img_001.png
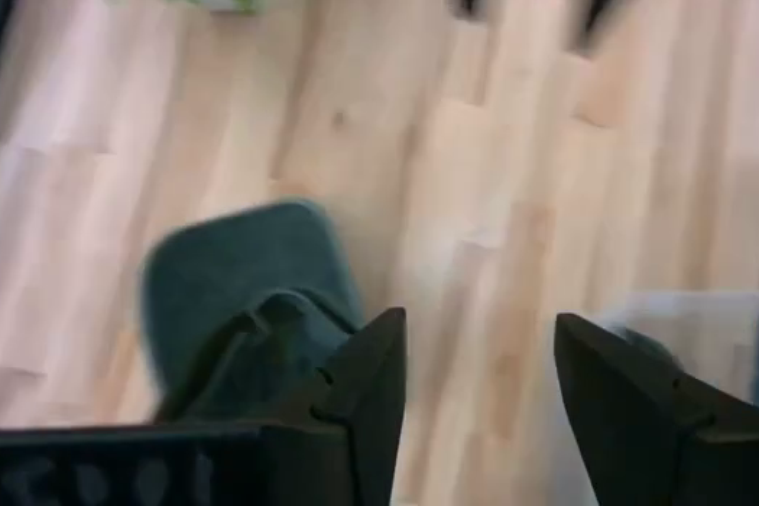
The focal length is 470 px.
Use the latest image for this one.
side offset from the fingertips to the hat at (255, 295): 16.8 centimetres left
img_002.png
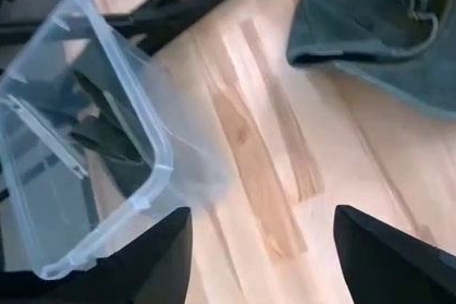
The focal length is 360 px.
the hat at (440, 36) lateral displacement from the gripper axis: 17.4 centimetres right
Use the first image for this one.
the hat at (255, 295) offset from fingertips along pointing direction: 25.2 centimetres
